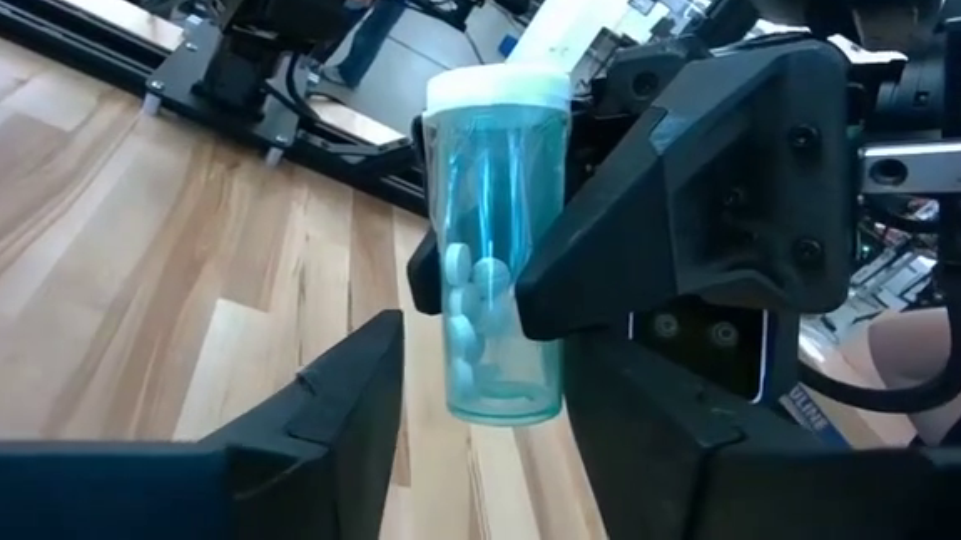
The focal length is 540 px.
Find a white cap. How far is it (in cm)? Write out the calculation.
Position in the image: (498, 89)
Opposite edges: (427, 91), (571, 84)
Size in the image = sqrt((571 - 427)^2 + (91 - 84)^2) = 144 px
Physical size ≈ 2.8 cm
Distance = focal length * physical size / size in the image = 540 * 2.8 / 144 = 10.5 cm
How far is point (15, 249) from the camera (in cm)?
29.4
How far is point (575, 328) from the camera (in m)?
0.099
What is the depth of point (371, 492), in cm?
7.5
